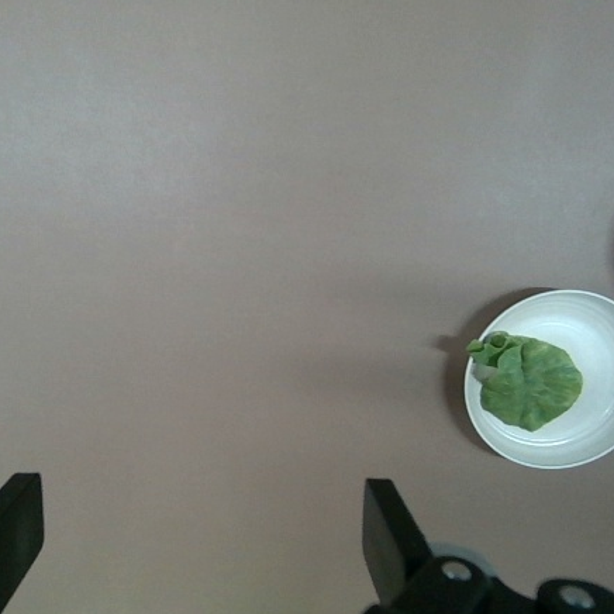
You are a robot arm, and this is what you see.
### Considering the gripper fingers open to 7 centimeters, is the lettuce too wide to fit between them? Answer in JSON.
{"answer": true}

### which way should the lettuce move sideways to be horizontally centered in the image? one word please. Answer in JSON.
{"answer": "left"}

